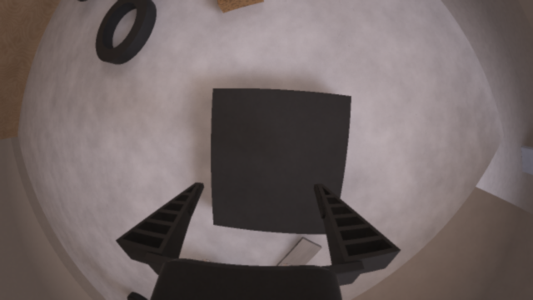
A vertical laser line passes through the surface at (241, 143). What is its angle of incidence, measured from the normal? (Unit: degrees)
0
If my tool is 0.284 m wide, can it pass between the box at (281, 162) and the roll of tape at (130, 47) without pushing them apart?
No
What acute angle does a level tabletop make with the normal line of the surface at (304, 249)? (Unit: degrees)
90
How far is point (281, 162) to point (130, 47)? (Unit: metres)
0.243
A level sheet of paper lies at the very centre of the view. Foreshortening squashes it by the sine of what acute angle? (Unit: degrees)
80
